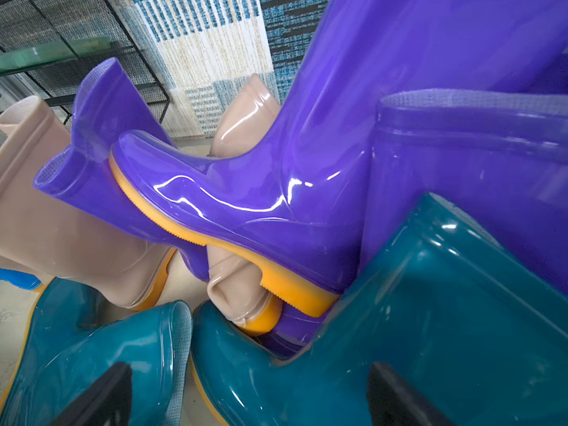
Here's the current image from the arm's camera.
**Robot, how far up or down in your own frame do you need to shift to line up with the purple boot seen at (274, 204) (centimetres)? No need to be exact. Reply in plain English.**
1 centimetre up.

**Which direction and how far sideways to align the fingertips with the toppled glossy teal boot seen at (69, 353) (centimetres)? No need to be exact. Reply in plain English.**
Something like 21 centimetres left.

**The purple boot seen at (274, 204) sits on which side of the fingers, left or right? Reply in plain English.**
Right, judging by the image.

**Depth of the purple boot seen at (274, 204) from the viewer (centimetres)? No need to be exact. Reply in plain English.**
Depth: 21 centimetres.

